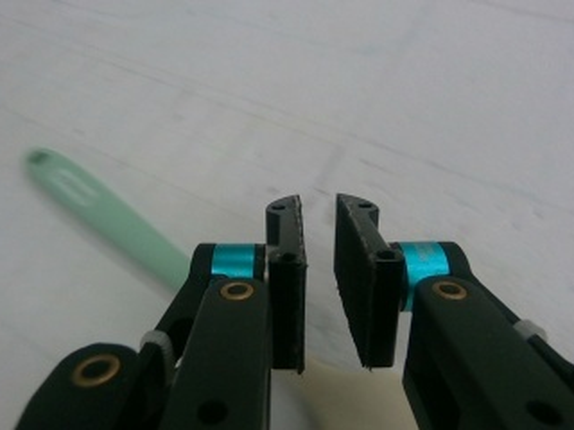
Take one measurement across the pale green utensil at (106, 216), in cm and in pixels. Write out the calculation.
Physical size ≈ 1.3 cm
Opposite edges: (96, 229), (119, 201)
Size in pixels = sqrt((119 - 96)^2 + (229 - 201)^2) = 36 px
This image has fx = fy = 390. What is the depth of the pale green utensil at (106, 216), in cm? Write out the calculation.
Depth = focal length * physical size / size in pixels = 390 * 1.3 / 36 = 14.1 cm
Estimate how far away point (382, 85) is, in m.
0.179
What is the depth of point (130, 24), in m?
0.214
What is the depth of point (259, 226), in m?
0.141
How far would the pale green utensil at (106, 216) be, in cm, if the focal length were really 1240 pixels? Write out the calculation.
Depth = focal length * physical size / size in pixels = 1240 * 1.3 / 36 = 44.8 cm
